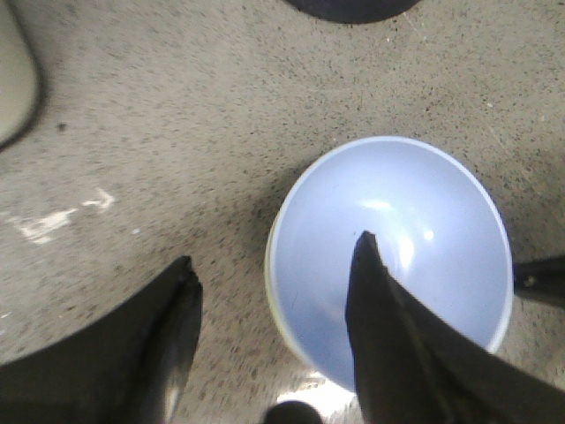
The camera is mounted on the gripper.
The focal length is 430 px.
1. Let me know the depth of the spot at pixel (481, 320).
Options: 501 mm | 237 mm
237 mm
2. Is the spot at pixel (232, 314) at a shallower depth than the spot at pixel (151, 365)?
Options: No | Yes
No
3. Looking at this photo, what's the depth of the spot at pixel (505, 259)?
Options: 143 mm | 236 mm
236 mm
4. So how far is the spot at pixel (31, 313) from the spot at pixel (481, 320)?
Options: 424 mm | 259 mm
259 mm
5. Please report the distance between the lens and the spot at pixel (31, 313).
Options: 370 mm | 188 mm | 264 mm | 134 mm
264 mm
